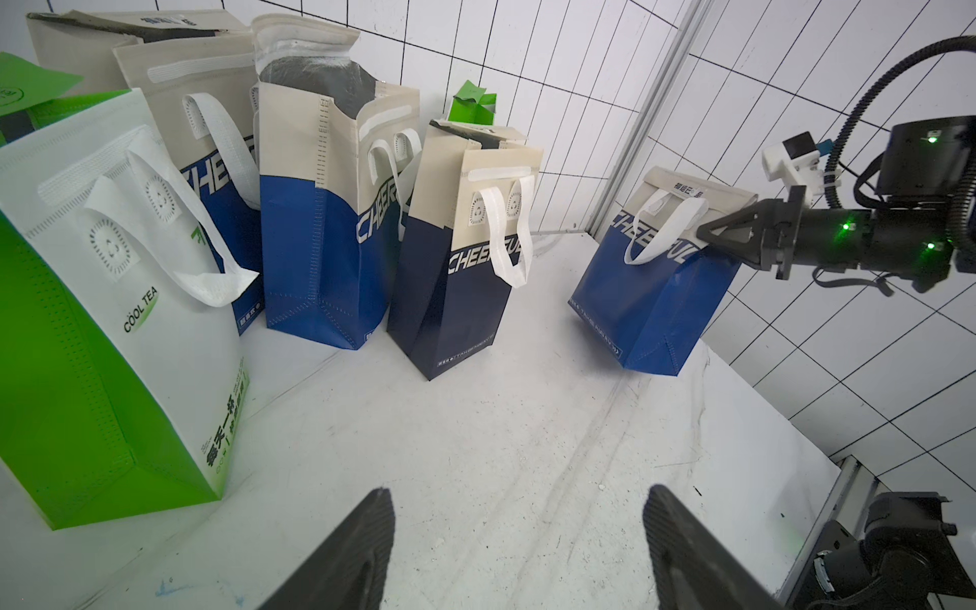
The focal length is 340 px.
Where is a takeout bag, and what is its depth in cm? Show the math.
Position in the image: (465, 257)
Edge pixels: (445, 370), (489, 126)
Size in pixels = √((489 − 445)² + (370 − 126)²) = 248 px
Physical size ≈ 27.8 cm
Depth = focal length × physical size / size in pixels = 340 × 27.8 / 248 = 38.1 cm
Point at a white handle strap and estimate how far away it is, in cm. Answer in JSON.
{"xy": [211, 121], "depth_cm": 30.5}
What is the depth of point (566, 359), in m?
0.563
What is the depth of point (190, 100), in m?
0.290
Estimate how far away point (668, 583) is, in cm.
7.5
